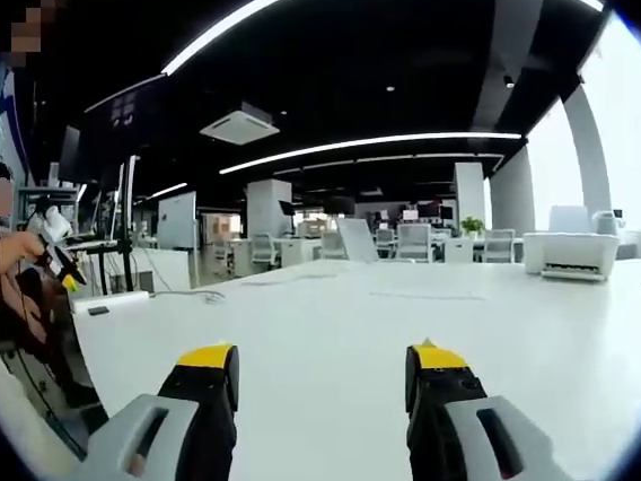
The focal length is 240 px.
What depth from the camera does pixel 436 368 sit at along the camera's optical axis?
8.0 centimetres

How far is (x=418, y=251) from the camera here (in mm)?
2976

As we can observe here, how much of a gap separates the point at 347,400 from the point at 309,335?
0.160m

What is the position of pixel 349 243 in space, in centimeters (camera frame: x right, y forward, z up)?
(18.7, 154.5, -1.8)

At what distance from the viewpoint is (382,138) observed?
3.786m

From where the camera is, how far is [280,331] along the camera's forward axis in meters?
0.359

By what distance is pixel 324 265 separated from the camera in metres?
1.068

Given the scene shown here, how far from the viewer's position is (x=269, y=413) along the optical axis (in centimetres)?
16.5

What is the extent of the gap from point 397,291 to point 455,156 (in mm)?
5237

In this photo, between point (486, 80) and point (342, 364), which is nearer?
point (342, 364)

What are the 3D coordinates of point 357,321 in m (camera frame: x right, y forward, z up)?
(0.065, 0.401, -0.143)

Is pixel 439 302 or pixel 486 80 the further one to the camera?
pixel 486 80

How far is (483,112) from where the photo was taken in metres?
2.668

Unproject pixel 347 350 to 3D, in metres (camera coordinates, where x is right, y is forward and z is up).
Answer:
(0.035, 0.291, -0.146)

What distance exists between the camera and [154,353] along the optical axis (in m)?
0.235

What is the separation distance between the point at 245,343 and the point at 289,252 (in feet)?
11.742

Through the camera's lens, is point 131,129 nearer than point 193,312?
No

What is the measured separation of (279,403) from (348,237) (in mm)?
1408

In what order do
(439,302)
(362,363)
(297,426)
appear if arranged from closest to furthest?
(297,426), (362,363), (439,302)

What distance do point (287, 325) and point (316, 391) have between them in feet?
0.625

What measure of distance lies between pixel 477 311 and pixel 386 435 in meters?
0.355

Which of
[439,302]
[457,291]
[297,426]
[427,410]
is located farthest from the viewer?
[457,291]

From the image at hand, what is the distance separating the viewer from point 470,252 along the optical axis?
2644mm
